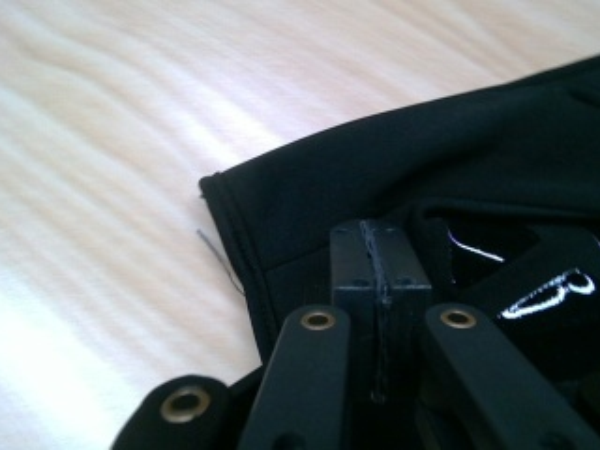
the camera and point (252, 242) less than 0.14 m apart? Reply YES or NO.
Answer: YES
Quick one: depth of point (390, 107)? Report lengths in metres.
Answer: Approximately 0.146 m.
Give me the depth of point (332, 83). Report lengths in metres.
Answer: Roughly 0.152 m.
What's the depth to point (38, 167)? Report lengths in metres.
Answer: It's about 0.142 m away.
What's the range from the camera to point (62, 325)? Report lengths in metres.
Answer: It's about 0.119 m away.
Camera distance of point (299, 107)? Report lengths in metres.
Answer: It's roughly 0.148 m from the lens.
